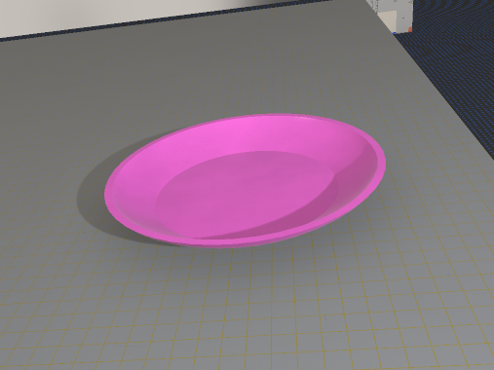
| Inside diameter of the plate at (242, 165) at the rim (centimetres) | 15 cm |
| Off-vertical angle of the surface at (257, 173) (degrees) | 90 deg |
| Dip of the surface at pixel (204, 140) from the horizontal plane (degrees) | 37 deg |
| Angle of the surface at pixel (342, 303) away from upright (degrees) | 90 deg |
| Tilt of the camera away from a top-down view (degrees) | 62 deg |
